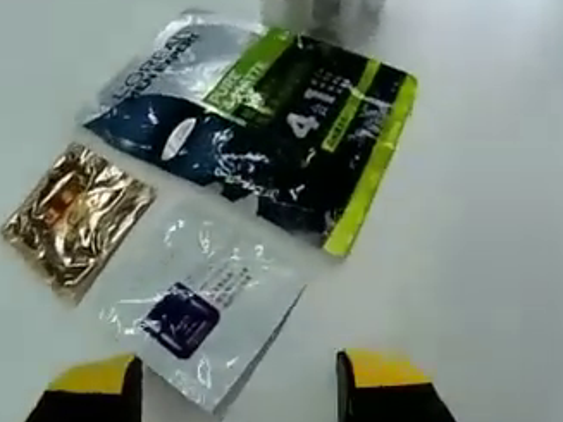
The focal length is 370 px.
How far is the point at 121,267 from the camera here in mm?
140

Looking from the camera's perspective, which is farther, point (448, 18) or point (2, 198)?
point (448, 18)

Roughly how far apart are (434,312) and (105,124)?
0.182 metres

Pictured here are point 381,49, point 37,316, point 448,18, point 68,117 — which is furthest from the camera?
point 448,18

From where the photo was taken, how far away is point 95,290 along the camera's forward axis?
5.31 inches

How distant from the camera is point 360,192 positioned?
0.511 ft

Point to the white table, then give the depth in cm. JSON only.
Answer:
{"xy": [527, 204], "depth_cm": 16.0}

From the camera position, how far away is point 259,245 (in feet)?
0.484

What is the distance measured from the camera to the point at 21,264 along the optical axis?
5.39 inches

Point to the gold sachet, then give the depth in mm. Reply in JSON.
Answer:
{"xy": [76, 217], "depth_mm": 148}

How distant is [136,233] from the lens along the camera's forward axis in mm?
147

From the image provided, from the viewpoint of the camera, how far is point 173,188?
0.158 m

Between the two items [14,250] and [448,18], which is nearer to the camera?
[14,250]

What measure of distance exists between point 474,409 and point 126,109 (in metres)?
0.219

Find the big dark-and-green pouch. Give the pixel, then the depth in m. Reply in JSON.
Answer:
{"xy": [260, 123], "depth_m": 0.172}

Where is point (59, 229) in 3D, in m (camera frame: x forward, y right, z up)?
(0.145, -0.102, -0.010)

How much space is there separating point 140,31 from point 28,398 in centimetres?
22.9

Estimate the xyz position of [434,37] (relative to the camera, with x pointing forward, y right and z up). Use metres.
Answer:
(0.220, 0.112, 0.119)

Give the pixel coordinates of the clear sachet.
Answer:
(197, 304)

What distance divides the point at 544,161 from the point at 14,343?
0.957 feet

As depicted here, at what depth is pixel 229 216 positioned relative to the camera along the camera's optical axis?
15.3 cm
